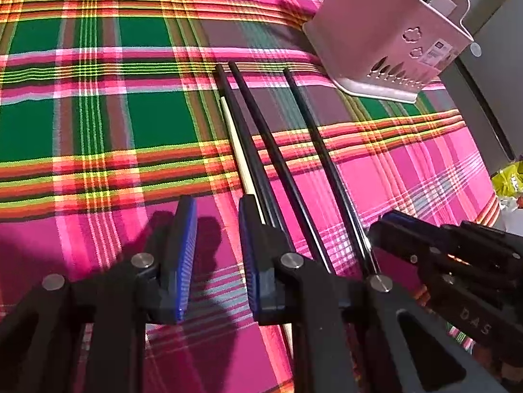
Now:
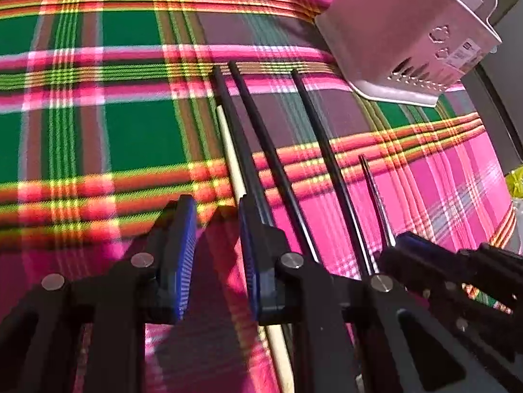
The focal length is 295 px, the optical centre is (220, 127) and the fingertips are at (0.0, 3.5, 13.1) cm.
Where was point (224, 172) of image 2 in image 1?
[229, 151]
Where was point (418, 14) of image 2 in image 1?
[392, 18]
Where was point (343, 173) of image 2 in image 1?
[330, 155]
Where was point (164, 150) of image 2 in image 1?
[178, 131]
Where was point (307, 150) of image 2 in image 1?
[297, 135]
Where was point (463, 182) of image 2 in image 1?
[443, 170]
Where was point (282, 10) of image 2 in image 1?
[273, 18]
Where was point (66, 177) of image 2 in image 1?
[95, 152]
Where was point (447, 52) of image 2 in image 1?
[421, 51]
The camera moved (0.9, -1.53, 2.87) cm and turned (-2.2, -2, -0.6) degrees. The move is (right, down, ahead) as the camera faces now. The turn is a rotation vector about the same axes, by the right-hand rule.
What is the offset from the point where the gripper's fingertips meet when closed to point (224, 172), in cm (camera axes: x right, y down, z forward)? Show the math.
Match in image 1: (229, 151)
Lens distortion: small
Corrected for the turn = (229, 151) rotated by (2.2, 2, 0.6) degrees = (239, 140)
Disparity in y = 140 − 172 = -32 px
Pixels from centre = 140 − 127 = 13 px
Depth = (focal length × move down − pixels from centre × move ahead) ÷ disparity = (295 × (-1.53) − 13 × 2.87) ÷ (-32) = (-451.35 − 37.31) ÷ (-32) = -488.66 ÷ (-32) = 15.3 cm
Right of the camera = (x − centre x) × depth ÷ focal length = (224 − 220) × 15.3 ÷ 295 = 0.2 cm
Down from the camera = (y − centre y) × depth ÷ focal length = (172 − 127) × 15.3 ÷ 295 = 2.3 cm
From the fingertips = (right, down, depth) − fingertips = (0.2, 2.3, 15.3) − (0.0, 3.5, 13.1) = (0.2, -1.2, 2.2) cm
Is that point where the fingertips would close? no
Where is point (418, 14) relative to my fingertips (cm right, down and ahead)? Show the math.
Match in image 1: (392, 18)
Lens distortion: too large to triangulate
Estimated depth ≈ 15.4 cm
Right of the camera ≈ 13.2 cm
Down from the camera ≈ -7.5 cm
From the fingertips = (right, down, depth) − fingertips = (13.2, -7.5, 15.4) − (0.0, 3.5, 13.1) = (13.2, -11.0, 2.3) cm
Is that point where the fingertips would close? no
